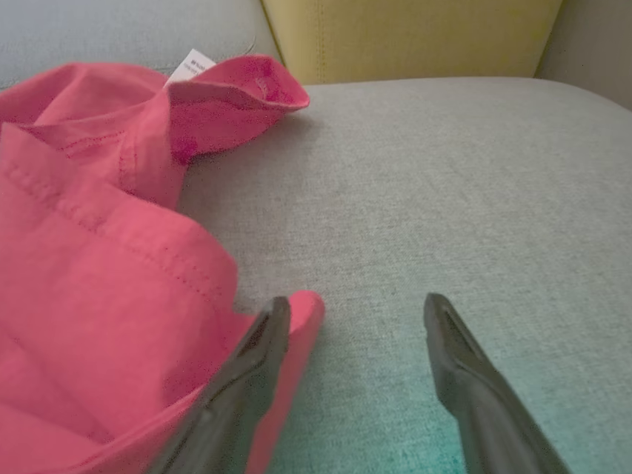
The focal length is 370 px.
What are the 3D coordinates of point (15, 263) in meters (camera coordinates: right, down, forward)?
(-0.097, 0.009, 0.124)

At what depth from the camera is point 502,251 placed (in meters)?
0.16

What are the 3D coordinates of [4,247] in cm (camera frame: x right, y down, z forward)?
(-10.2, 0.4, 12.7)

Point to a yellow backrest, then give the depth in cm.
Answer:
(410, 26), 38.7 cm

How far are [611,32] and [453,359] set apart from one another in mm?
468

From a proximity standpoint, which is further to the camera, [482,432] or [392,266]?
[392,266]

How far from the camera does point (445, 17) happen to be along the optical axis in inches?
15.20

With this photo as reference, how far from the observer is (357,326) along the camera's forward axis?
134 millimetres

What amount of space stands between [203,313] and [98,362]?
31 millimetres

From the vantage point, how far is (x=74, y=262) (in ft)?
0.39

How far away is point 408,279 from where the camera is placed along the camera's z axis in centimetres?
14.9

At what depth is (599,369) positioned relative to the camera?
0.389 feet

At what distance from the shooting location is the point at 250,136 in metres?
0.23

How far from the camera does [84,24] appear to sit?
0.47 meters

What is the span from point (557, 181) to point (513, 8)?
0.975 ft

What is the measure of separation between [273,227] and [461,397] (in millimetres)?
119

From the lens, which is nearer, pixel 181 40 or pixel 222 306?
pixel 222 306

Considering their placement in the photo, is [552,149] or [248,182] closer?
[248,182]
